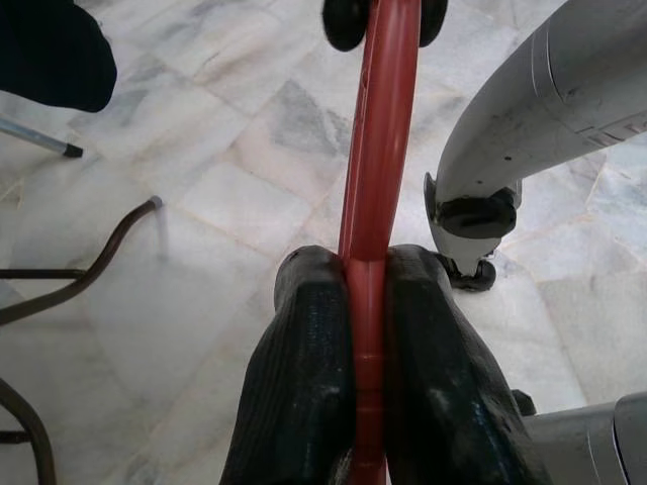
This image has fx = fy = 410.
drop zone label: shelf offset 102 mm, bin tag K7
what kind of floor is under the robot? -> It's a pale marble-look floor with grey and pinkish patches.
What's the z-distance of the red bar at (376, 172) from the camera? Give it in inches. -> 3.0
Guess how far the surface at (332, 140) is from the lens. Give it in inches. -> 34.8
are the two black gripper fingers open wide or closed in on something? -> They're closed in on a long red object.
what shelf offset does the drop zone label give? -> 102 mm
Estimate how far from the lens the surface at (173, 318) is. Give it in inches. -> 31.9
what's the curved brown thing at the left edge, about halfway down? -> a bent metal tube, like a furniture leg
